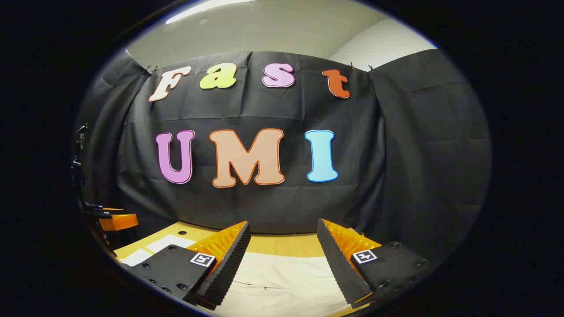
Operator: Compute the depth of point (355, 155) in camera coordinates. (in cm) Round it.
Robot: That's 70 cm.
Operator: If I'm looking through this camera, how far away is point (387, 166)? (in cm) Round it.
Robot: Maybe 70 cm.
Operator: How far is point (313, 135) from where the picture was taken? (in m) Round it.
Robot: Approximately 0.67 m.
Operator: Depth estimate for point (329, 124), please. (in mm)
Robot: Maybe 710 mm.
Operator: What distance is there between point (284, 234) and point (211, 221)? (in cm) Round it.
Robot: It's about 39 cm.
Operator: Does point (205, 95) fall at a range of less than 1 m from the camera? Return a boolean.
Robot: true
